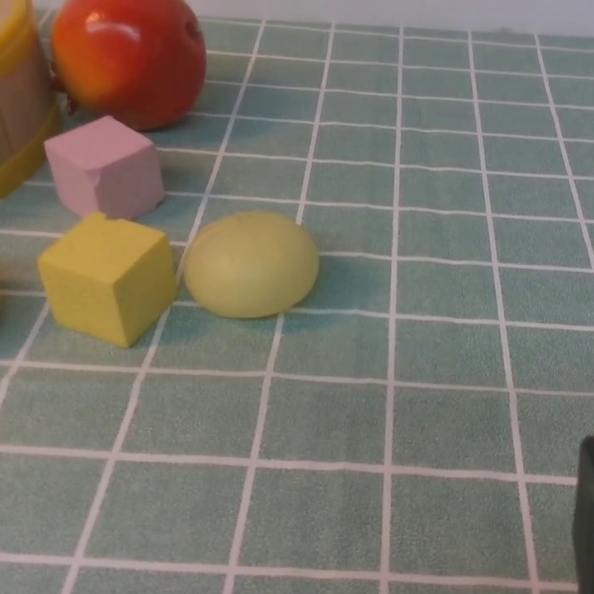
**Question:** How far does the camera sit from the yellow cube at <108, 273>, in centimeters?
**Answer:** approx. 28.4 cm

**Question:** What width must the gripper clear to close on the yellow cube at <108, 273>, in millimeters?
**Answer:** approx. 54 mm

